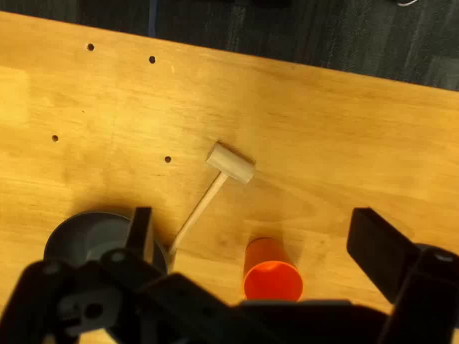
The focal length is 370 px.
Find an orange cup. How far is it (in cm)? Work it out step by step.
Position in the image: (273, 282)
Edges: (243, 267), (298, 270)
Size in pixels = √((298 − 243)² + (270 − 267)²) = 55 px
Real size ≈ 7.7 cm
Depth = focal length × real size ÷ size in pixels = 370 × 7.7 ÷ 55 = 51.8 cm
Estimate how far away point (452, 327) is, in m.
0.080
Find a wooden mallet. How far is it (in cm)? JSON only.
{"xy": [233, 165], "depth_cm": 47.4}
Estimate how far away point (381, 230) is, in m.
0.136
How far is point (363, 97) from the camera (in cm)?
46.2
